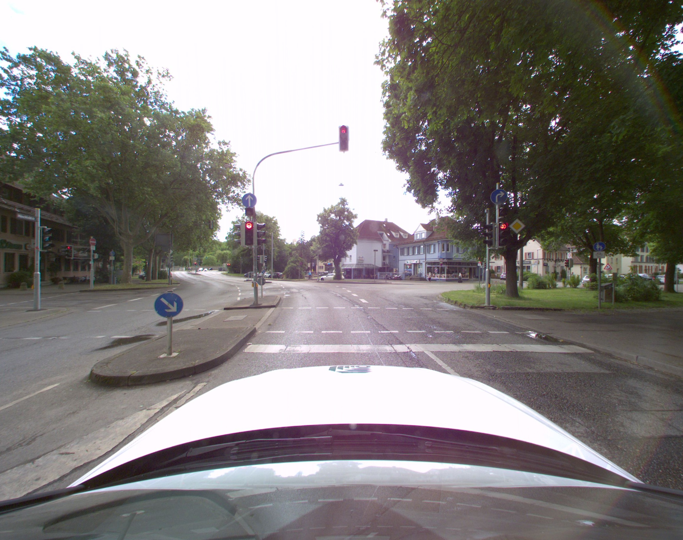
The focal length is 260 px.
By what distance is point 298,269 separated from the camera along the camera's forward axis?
43.5 metres

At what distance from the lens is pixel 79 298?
15.9m

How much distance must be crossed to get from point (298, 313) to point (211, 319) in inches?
108

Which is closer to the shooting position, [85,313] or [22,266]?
[85,313]

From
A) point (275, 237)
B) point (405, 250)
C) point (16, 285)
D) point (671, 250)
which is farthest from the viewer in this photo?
point (275, 237)

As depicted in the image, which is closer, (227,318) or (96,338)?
(96,338)

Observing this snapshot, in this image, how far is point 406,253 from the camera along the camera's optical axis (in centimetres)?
5293

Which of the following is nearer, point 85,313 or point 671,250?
point 85,313

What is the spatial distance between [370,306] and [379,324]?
138 inches

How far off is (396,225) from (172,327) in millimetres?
63667

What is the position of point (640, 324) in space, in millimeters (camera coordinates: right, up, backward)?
(8821, -1646, -7660)

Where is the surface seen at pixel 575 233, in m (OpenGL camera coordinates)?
(20.78, 3.09, -23.13)

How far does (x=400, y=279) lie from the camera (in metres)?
48.2

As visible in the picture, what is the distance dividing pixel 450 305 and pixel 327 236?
26325 millimetres

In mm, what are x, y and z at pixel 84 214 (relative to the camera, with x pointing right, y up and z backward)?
(-26936, 5481, -26297)

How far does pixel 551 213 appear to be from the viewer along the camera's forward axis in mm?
14105

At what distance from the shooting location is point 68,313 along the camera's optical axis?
9688 millimetres

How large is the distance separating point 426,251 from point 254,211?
1617 inches

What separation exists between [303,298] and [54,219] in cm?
3207

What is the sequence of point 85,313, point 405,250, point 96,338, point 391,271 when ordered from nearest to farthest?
1. point 96,338
2. point 85,313
3. point 405,250
4. point 391,271

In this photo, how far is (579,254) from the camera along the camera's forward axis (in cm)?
2372

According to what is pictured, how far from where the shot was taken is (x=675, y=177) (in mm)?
7962

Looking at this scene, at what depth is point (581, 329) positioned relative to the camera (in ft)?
22.1
